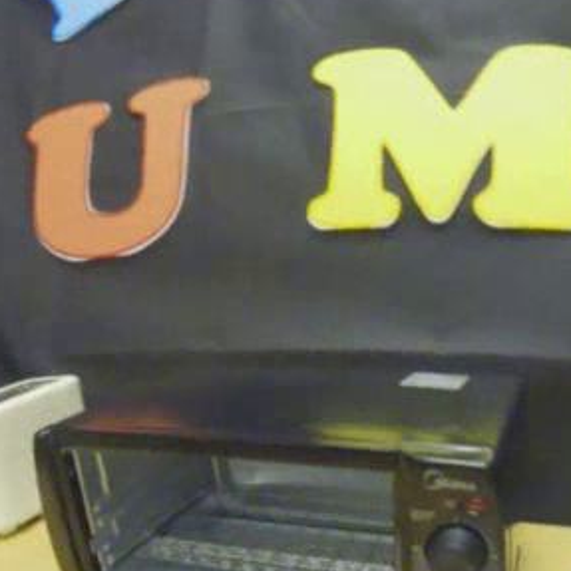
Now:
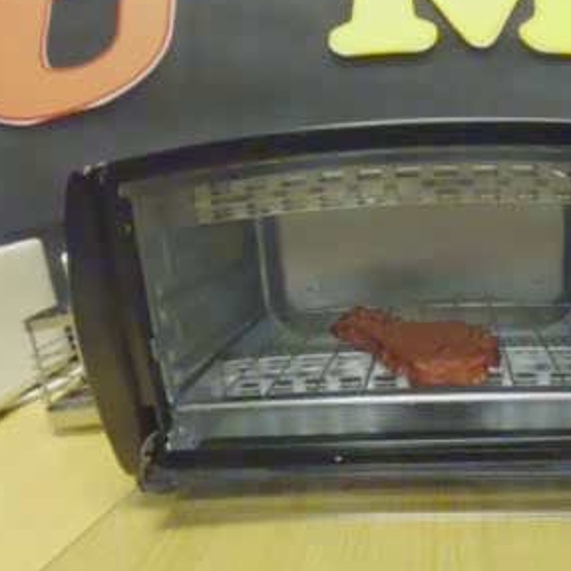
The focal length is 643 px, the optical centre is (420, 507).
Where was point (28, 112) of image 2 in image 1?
[76, 249]
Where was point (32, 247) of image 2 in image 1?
[72, 385]
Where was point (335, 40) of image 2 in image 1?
[312, 213]
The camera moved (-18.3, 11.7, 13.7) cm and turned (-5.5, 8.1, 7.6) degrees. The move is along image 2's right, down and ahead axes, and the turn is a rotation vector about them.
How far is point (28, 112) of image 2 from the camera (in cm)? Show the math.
Match in image 1: (76, 249)
Lens distortion: too large to triangulate
Depth by eye ≈ 49.1 cm
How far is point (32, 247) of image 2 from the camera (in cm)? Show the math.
Match in image 1: (72, 385)
Lens distortion: too large to triangulate
Depth by eye ≈ 49.5 cm
